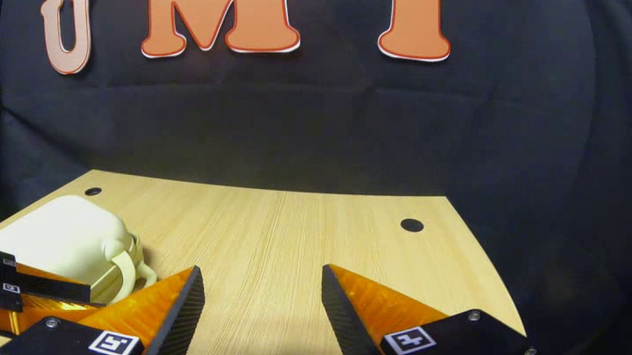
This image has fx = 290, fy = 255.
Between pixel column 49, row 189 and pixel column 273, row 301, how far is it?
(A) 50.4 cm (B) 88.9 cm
(B)
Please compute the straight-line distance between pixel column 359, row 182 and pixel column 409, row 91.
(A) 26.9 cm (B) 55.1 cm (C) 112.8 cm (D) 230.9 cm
(A)
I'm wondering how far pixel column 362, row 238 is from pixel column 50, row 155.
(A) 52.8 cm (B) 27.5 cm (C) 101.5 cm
(C)
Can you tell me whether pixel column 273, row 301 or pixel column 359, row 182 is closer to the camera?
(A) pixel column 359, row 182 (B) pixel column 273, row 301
(B)
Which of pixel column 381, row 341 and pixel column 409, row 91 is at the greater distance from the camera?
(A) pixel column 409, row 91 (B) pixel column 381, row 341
(A)
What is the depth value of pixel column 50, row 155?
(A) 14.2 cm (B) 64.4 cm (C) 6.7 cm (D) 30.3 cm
(B)
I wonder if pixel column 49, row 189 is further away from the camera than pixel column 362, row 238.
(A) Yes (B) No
(A)
